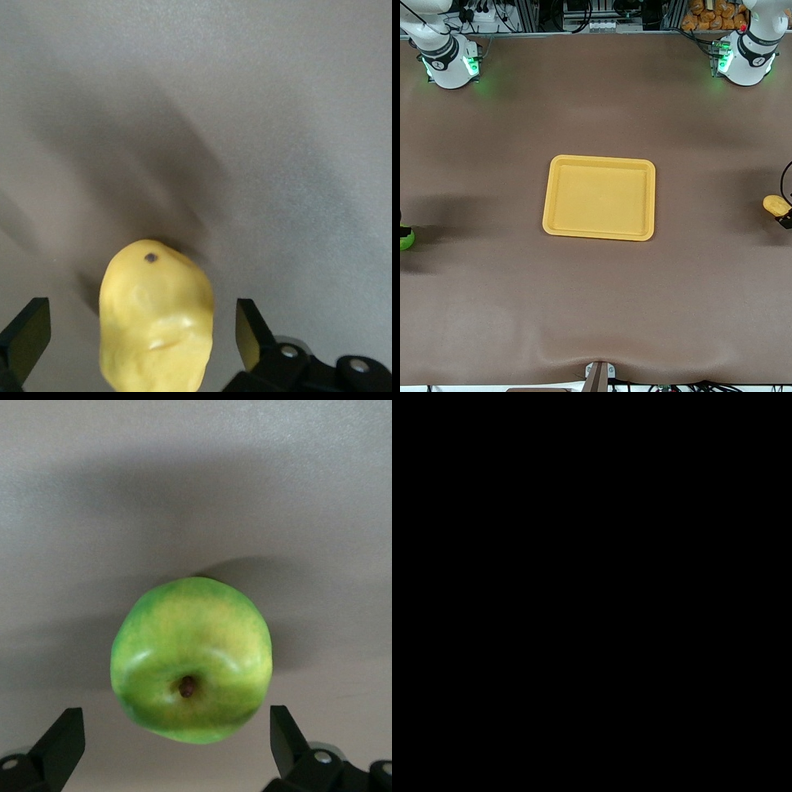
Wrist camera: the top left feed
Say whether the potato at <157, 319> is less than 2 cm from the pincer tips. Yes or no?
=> No.
